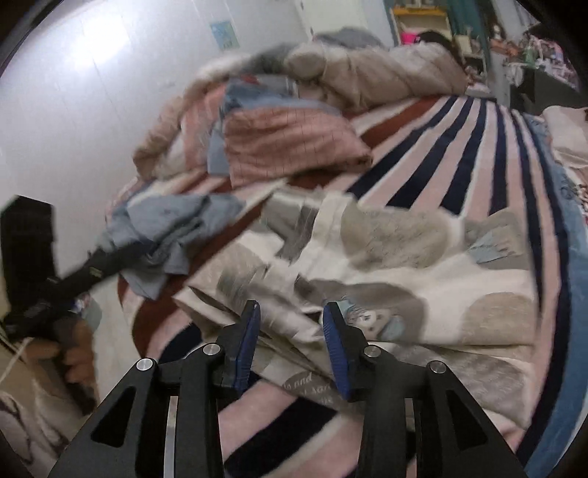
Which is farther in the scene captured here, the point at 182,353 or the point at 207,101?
the point at 207,101

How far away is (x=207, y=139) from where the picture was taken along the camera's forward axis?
535 millimetres

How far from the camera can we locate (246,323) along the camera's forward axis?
0.321ft

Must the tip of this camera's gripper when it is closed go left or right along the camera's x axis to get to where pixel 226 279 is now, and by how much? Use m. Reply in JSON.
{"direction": "left", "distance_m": 0.052}

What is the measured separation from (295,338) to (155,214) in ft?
1.140

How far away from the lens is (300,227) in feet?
0.760

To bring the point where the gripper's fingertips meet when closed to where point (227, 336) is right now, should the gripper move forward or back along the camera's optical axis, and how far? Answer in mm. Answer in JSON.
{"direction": "back", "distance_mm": 40}

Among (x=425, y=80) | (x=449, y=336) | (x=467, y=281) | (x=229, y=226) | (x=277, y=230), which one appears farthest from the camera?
(x=425, y=80)

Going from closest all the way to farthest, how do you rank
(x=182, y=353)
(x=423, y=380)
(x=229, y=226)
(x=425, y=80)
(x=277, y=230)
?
(x=423, y=380)
(x=182, y=353)
(x=277, y=230)
(x=229, y=226)
(x=425, y=80)

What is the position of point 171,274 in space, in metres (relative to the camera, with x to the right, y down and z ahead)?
(-0.163, 0.033, 0.282)

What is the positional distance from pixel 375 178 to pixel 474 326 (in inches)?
11.09

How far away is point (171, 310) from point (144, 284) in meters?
0.086

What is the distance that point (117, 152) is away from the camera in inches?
56.88

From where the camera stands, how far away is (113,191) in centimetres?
154.9

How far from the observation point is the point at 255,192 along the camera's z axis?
38.0 cm

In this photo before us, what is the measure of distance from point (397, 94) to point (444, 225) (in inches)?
28.41

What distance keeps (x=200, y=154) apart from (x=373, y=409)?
638 millimetres

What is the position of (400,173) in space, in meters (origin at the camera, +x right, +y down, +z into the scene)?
(0.180, -0.123, 0.319)

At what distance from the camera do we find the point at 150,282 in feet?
0.923

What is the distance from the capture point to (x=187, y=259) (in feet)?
0.941

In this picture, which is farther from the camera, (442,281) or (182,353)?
(182,353)

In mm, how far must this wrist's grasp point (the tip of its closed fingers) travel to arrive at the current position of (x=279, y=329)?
23

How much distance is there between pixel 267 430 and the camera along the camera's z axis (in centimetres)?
13.1

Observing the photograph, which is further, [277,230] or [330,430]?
[277,230]

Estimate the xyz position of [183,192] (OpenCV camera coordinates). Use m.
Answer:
(-0.254, -0.138, 0.491)

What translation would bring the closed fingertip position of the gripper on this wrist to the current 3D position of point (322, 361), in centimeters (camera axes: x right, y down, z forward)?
(2.0, 3.4, 0.0)

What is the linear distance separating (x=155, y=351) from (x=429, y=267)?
29.0 centimetres
